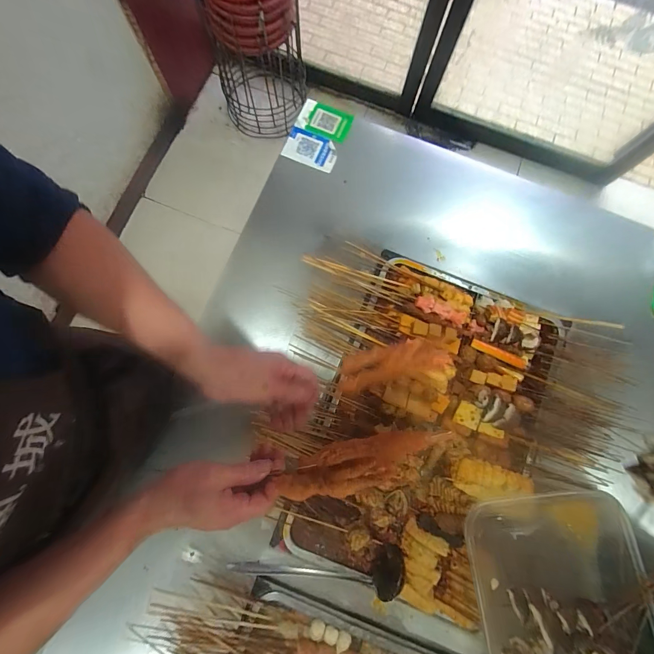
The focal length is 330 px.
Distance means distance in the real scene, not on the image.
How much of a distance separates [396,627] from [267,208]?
63.79 inches

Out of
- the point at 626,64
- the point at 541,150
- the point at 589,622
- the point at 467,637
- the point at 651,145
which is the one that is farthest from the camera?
the point at 626,64

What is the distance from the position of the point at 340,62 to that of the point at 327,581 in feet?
8.170

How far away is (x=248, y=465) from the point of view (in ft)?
1.266

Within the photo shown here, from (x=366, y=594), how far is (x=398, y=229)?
1441mm

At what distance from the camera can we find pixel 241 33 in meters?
1.300

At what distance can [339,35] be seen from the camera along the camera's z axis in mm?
2059

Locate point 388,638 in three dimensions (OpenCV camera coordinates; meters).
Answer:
(0.107, 0.541, 0.578)

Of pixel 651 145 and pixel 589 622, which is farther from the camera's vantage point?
pixel 651 145

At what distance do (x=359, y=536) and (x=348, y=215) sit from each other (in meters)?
1.411

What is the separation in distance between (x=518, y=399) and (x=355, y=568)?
16.79 inches

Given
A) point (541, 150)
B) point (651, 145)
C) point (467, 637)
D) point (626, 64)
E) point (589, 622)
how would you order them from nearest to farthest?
point (589, 622) < point (467, 637) < point (651, 145) < point (541, 150) < point (626, 64)

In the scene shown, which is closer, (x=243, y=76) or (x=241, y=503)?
(x=241, y=503)

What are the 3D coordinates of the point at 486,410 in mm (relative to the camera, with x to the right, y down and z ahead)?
(292, 151, 608)

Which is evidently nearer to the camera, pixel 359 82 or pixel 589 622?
pixel 589 622

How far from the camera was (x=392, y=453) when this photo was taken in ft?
1.081

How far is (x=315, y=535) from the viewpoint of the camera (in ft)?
1.985

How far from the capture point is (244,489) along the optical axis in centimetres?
38.3

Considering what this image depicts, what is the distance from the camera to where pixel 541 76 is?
1.870 metres

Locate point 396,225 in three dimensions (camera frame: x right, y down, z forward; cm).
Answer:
(33.9, -49.8, 163.1)

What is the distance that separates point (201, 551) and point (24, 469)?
1.486 feet

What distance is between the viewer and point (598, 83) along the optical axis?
1946mm

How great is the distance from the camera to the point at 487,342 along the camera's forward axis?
64.4 centimetres
